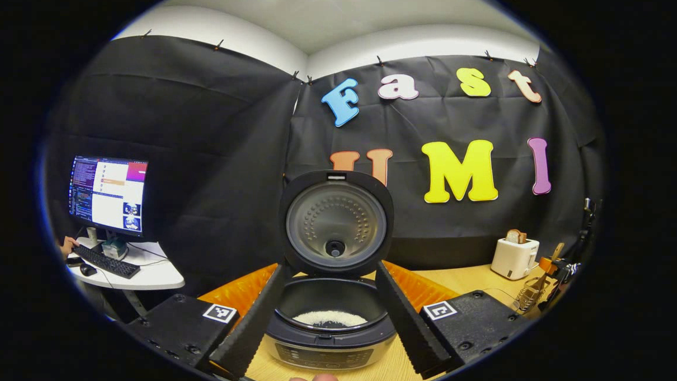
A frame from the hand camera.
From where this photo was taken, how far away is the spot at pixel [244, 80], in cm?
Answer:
72.3 cm
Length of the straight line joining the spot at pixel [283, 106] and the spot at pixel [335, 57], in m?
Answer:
0.956 m
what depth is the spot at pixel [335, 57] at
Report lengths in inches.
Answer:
52.4 in
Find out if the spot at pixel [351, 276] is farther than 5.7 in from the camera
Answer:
yes
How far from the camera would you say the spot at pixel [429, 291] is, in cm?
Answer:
8.8 cm
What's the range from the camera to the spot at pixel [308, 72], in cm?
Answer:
147.9 cm
